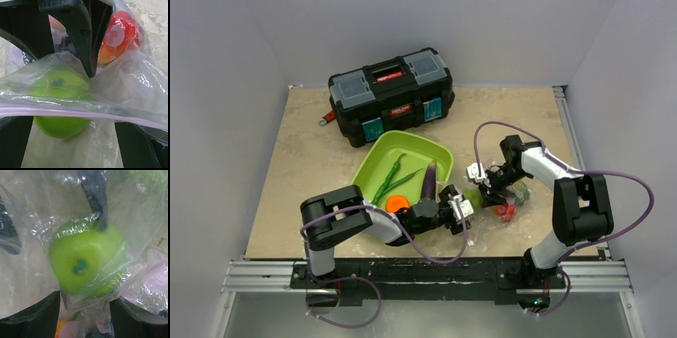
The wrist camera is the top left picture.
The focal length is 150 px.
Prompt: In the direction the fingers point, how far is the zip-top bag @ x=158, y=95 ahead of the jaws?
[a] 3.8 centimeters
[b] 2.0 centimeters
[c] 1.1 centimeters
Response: [a]

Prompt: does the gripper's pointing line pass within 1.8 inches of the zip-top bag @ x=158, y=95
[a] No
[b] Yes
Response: [a]

